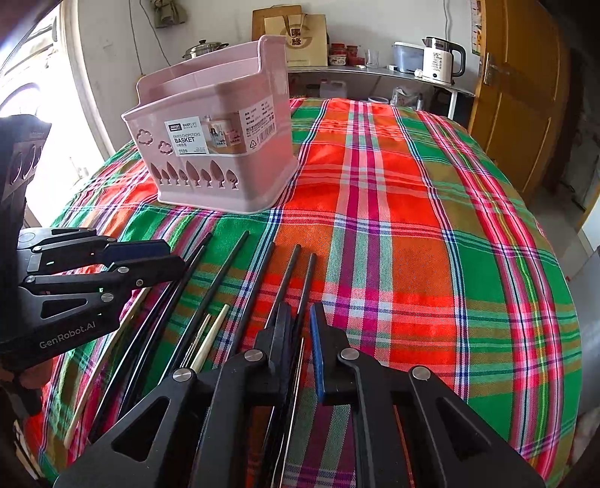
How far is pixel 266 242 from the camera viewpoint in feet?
0.54

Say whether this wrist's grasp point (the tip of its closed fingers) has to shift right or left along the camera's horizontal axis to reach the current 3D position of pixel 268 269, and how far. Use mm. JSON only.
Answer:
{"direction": "left", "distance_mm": 21}

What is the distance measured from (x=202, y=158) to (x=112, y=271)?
112 millimetres

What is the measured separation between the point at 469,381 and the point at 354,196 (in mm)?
163

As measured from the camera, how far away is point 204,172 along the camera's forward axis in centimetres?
17.5

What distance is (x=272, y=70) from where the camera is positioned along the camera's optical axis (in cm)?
13.2

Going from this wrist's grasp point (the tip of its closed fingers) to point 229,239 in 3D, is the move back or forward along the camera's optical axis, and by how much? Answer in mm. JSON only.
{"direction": "forward", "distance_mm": 42}

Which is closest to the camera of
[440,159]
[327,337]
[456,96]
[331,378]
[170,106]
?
[331,378]

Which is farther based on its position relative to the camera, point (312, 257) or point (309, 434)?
point (312, 257)

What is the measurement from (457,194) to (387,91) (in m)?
1.34

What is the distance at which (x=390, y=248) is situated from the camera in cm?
15.0

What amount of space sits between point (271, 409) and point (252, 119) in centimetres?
17.4

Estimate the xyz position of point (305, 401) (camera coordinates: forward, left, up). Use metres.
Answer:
(0.098, -0.003, -0.074)

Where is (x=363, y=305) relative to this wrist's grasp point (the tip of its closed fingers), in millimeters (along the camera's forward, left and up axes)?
(-1, -36, 6)

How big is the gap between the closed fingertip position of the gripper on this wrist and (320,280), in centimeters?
2.6

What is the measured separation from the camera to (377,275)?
0.14 metres

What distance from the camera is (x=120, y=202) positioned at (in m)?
0.23

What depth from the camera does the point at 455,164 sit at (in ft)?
0.74

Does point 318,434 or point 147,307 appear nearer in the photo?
point 318,434

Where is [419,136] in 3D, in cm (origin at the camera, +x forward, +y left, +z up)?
(28.0, -18.2, 17.2)

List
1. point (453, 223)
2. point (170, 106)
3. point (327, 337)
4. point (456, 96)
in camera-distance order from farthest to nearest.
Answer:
point (456, 96) > point (453, 223) > point (170, 106) > point (327, 337)

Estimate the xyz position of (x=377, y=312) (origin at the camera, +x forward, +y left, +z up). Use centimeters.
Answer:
(12.4, -4.5, -3.5)

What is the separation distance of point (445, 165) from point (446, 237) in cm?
13.4

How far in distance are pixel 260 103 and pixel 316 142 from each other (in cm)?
14.0

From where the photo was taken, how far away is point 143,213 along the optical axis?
204 millimetres

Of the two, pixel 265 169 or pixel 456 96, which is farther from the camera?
pixel 456 96

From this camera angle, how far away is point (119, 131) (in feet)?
2.95
